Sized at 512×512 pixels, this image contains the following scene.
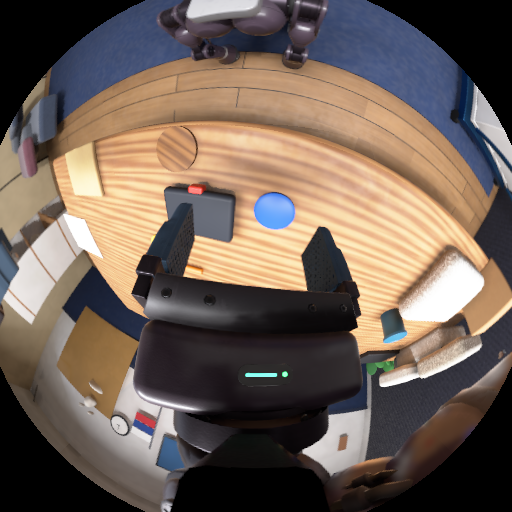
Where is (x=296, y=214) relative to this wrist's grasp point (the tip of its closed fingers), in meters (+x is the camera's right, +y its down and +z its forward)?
(0.067, -0.048, 0.131)

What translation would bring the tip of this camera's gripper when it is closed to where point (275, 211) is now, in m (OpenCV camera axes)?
(0.032, -0.051, 0.125)

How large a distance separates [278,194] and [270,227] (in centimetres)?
6.0

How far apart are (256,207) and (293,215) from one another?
0.060 metres

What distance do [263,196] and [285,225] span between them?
0.060 metres

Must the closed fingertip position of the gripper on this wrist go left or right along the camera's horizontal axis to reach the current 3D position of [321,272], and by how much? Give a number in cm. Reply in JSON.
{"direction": "right", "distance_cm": 4.7}

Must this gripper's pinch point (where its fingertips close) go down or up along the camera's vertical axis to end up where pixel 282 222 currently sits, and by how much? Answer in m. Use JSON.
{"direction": "up", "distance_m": 0.036}

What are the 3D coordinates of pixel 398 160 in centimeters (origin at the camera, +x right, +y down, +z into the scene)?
(86.5, -58.0, 63.8)

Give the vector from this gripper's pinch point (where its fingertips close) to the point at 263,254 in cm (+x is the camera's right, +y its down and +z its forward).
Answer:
(1.6, 1.6, 20.3)

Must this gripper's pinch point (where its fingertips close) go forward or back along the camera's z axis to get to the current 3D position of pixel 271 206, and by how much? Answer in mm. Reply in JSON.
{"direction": "forward", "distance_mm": 120}

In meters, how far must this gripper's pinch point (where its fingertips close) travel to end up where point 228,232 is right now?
0.152

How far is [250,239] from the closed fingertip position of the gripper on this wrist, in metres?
0.184

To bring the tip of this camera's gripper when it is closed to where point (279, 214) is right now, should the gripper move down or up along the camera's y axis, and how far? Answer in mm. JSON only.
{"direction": "up", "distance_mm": 47}

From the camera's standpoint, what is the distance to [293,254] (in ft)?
1.045

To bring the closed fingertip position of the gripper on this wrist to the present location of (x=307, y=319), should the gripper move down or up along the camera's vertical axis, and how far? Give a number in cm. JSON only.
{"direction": "down", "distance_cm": 4.5}

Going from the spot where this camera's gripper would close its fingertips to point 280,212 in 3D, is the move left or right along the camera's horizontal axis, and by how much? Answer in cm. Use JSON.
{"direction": "right", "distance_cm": 4.0}

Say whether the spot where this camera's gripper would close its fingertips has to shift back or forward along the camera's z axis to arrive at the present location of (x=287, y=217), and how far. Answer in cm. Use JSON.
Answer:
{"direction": "forward", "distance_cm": 12.8}

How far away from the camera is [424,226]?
20.4 cm

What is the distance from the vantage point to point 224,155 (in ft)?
0.702

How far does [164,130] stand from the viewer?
0.620 ft
